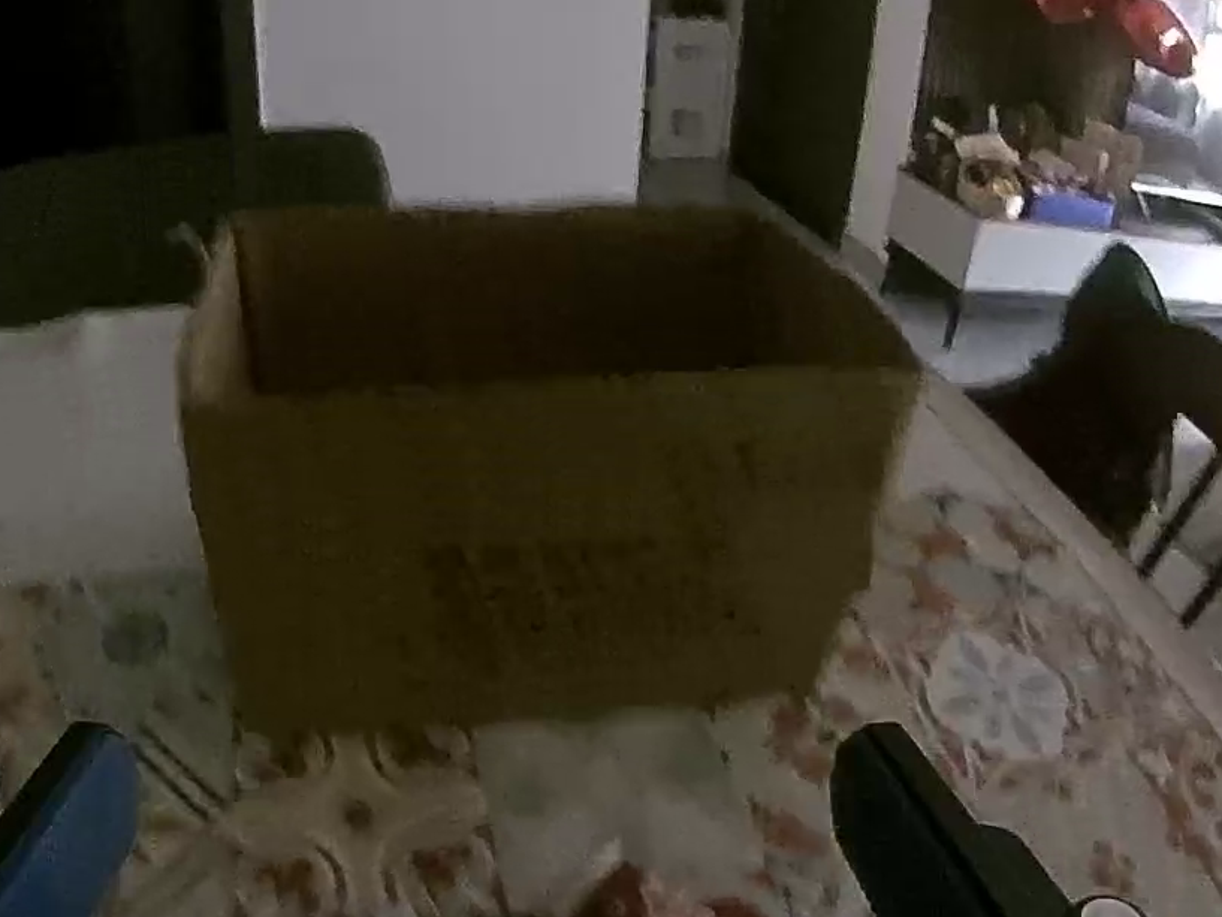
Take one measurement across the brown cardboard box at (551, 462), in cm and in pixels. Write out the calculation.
True size ≈ 20.0 cm
Opposite edges: (542, 211), (561, 715)
Apparent size = √((561 - 542)² + (715 - 211)²) = 504 px
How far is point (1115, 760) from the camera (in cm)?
30.9
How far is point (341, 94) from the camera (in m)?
1.258
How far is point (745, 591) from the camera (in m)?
0.306
